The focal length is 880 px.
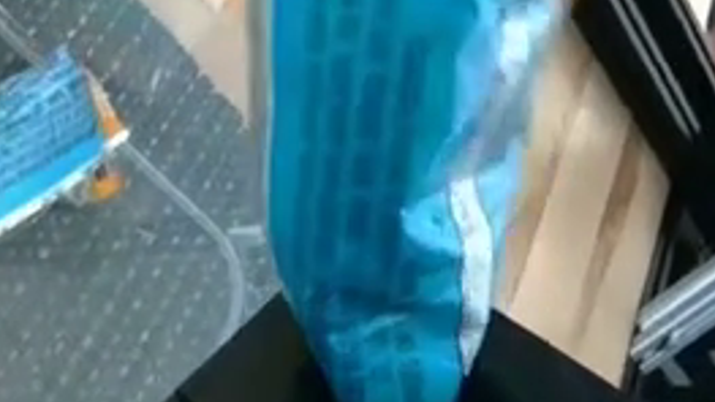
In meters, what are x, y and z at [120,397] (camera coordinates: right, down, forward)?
(-0.060, 0.050, 0.220)

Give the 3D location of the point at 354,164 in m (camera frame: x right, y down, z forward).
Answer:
(0.000, -0.003, 0.072)

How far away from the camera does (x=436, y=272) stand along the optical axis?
7.5 cm

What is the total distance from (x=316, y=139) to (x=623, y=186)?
0.40 meters

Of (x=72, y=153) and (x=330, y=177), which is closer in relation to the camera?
(x=330, y=177)

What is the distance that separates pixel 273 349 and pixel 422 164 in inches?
1.02

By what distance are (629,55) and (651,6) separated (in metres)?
0.04

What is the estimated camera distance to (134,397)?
22.3 cm

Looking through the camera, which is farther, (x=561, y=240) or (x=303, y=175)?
(x=561, y=240)

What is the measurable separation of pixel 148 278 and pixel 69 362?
31 millimetres

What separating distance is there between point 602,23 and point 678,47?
74 millimetres

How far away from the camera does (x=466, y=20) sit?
67 millimetres

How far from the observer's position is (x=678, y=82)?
481mm

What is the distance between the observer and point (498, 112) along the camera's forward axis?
0.07 metres

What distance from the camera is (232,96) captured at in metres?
0.26

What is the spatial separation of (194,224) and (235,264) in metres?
0.02

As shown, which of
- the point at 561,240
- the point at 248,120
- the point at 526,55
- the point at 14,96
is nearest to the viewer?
the point at 526,55

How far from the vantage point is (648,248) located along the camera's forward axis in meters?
0.46

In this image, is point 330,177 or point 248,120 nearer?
point 330,177

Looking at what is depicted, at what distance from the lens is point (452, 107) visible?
69 millimetres

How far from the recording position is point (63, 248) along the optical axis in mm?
211

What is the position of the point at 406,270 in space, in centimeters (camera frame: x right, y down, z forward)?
(0.4, 0.6, 7.4)

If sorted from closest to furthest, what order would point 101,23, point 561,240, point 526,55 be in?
point 526,55, point 101,23, point 561,240
